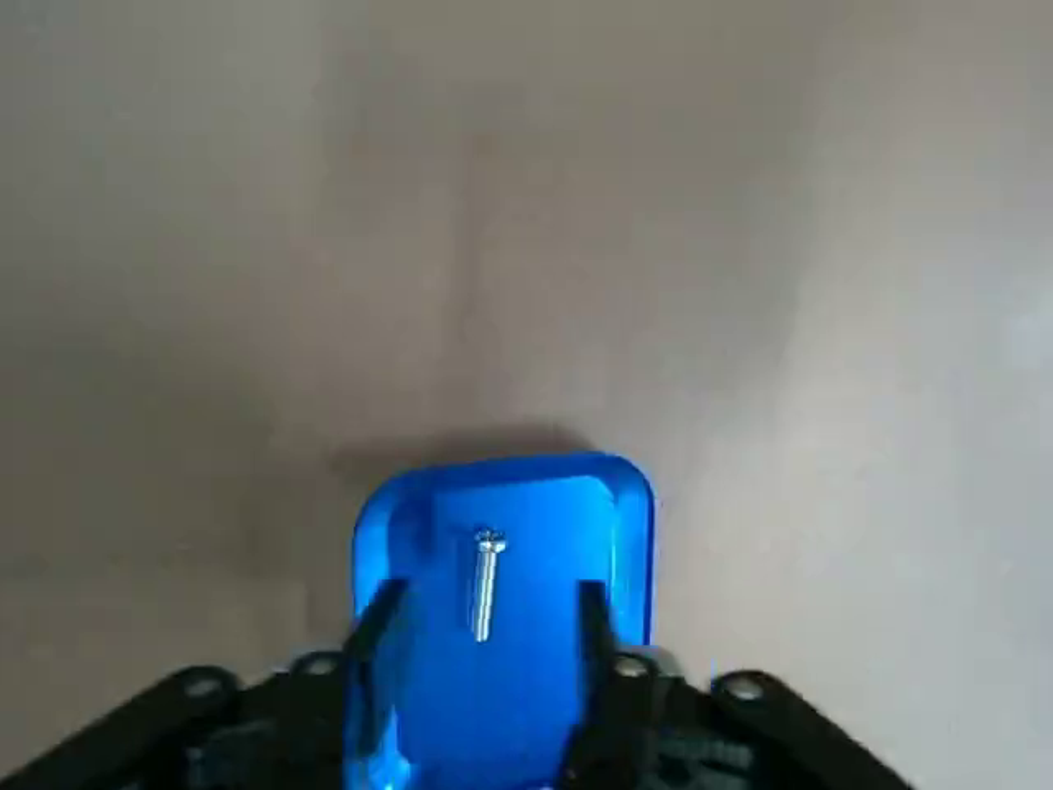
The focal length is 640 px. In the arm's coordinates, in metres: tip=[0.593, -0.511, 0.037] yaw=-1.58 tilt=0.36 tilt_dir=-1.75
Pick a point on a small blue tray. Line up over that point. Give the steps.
Small blue tray: pixel (561, 506)
Spot straight below the gripper: (468, 565)
Offset right in the picture ≈ 0.029 m
Offset up in the picture ≈ 0.014 m
Picture right, in the arm's axes = (cos(yaw), sin(yaw)) = (cos(-1.58), sin(-1.58)) = (-0.009, -1.000)
Picture up, in the arm's axes = (-sin(yaw), cos(yaw)) = (1.000, -0.009)
Move = offset right * picture right + offset up * picture up = 0.029 * (-0.009, -1.000) + 0.014 * (1.000, -0.009) = (0.014, -0.029) m
Target = tip + move = (0.593, -0.511) + (0.014, -0.029) = (0.607, -0.540) m
Length of the move = sqrt(0.014^2 + (-0.029)^2) = 0.032 m
Lined up already (within 0.02 m)? 0.032 >= 0.02, so no
